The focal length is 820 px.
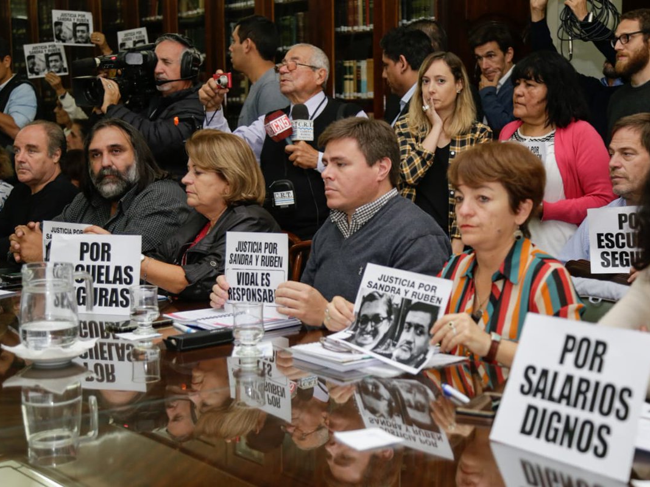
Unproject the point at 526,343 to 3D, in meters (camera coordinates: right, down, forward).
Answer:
(0.35, 0.17, 1.42)

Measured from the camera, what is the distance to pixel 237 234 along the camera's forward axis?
8.51 ft

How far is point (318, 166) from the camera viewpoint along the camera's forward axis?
3.88m

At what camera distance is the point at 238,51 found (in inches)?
192

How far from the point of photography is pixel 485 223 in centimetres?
213

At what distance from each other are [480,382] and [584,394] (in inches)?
18.5

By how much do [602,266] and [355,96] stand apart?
119 inches

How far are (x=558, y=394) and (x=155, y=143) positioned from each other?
3045 mm

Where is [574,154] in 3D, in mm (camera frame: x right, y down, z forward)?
(1071, -381, 3514)

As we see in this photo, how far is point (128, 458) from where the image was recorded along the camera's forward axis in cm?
139

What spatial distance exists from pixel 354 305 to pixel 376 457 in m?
0.77

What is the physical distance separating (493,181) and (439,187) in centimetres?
156

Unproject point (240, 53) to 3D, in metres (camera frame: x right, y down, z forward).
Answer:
(-0.50, -1.13, 4.88)

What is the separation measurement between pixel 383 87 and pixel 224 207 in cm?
242

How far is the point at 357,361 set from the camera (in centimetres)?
193

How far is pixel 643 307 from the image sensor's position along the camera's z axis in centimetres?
171

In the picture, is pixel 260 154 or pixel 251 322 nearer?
pixel 251 322

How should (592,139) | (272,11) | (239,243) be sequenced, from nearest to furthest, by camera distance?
(239,243)
(592,139)
(272,11)

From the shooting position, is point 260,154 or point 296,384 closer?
point 296,384

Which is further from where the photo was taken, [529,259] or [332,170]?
[332,170]

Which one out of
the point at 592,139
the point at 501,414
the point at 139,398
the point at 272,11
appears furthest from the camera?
the point at 272,11

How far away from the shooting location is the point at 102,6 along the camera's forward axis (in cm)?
722

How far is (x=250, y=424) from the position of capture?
1.53 m
